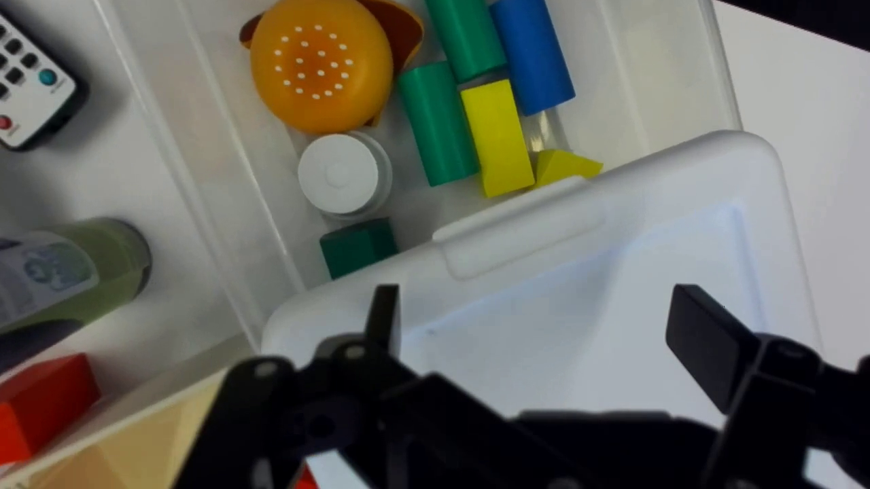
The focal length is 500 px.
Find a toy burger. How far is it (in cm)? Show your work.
Pixel: (322, 68)
Endpoints: (251, 66), (405, 66)
Span in pixels = 405 - 251 = 154 px
Physical span ~ 7.2 cm
Depth = focal length * physical span / span in pixels = 500 * 7.2 / 154 = 23.4 cm
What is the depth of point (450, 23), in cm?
24.2
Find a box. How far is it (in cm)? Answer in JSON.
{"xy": [652, 88], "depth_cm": 28.6}
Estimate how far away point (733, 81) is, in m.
0.297
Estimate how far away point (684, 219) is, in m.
0.174
